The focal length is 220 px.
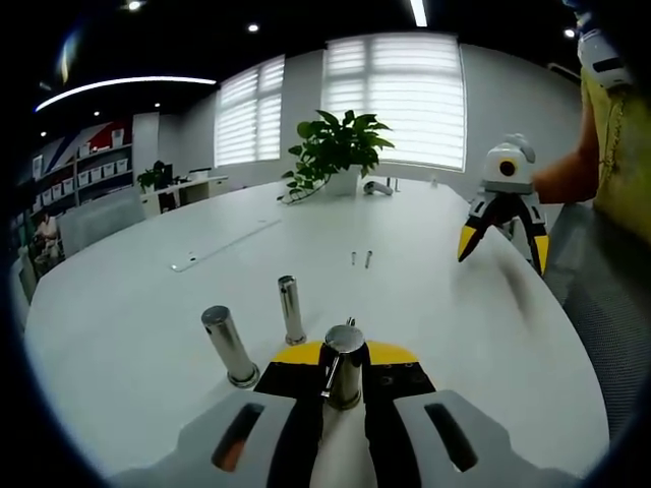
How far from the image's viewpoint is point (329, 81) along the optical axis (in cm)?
214.0

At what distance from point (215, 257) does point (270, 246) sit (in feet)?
0.33

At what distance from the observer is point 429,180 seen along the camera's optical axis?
2.13 m

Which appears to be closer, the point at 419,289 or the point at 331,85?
the point at 419,289

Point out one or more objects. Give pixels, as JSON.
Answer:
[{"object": "thin wire cotter pin", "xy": [333, 371]}]

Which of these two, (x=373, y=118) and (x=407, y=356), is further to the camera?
(x=373, y=118)

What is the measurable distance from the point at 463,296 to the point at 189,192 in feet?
12.07

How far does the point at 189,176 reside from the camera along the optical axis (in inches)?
109.72

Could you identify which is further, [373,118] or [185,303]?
[373,118]

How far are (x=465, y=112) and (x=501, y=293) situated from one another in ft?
7.79

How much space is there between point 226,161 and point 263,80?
5.253ft

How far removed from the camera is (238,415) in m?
0.04

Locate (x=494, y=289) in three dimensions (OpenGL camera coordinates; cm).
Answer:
(21.4, -5.7, -24.0)

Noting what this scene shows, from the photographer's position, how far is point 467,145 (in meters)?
1.82

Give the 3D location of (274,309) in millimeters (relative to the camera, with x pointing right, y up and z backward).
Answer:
(-71, -65, -212)

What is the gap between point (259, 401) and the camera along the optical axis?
5.2 cm

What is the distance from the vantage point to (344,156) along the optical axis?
0.74 metres

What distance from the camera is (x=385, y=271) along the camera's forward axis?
0.956 ft
